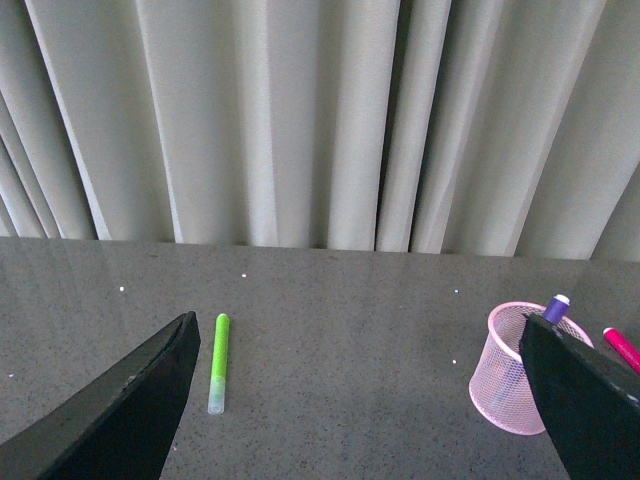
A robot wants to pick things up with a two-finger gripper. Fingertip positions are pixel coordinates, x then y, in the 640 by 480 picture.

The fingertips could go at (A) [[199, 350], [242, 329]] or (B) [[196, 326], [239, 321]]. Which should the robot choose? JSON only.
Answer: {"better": "A", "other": "off_balance"}

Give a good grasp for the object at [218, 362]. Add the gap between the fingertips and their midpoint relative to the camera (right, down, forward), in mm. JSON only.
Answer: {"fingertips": [[203, 362], [237, 360]], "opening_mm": 37, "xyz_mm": [-111, 130, 446]}

